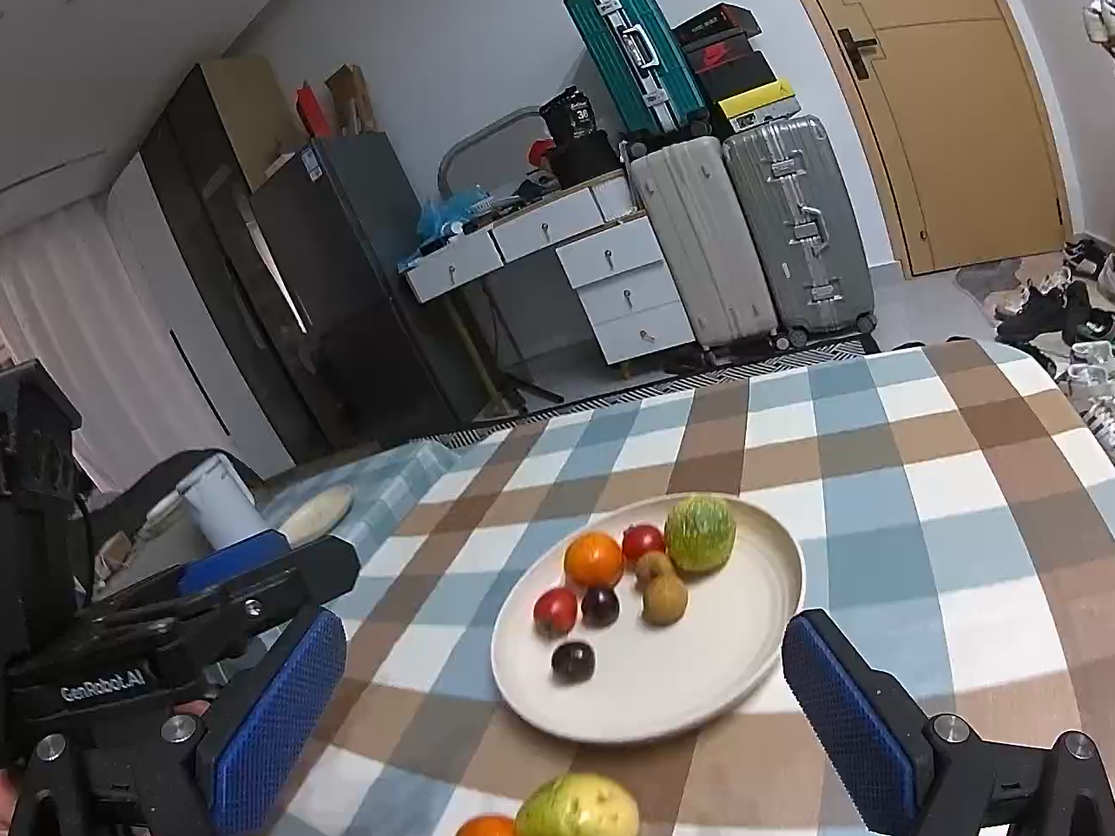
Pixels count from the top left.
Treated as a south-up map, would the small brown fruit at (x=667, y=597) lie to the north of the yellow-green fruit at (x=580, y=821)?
no
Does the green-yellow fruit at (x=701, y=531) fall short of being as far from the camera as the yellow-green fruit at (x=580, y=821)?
no
